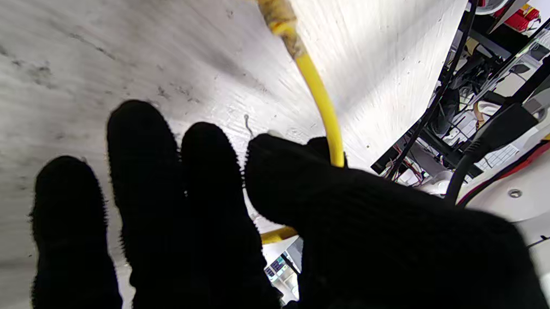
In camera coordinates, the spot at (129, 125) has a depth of 8 cm.
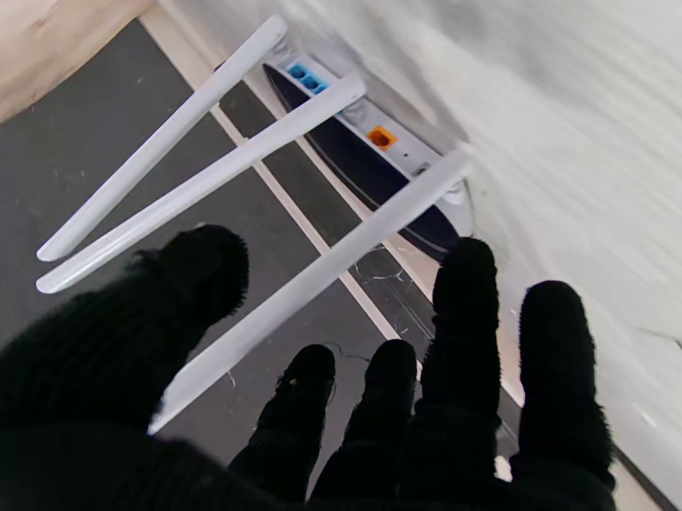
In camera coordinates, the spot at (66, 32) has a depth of 56 cm.
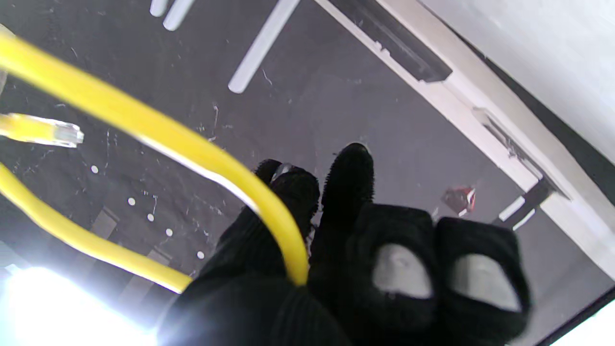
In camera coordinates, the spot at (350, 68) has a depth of 46 cm.
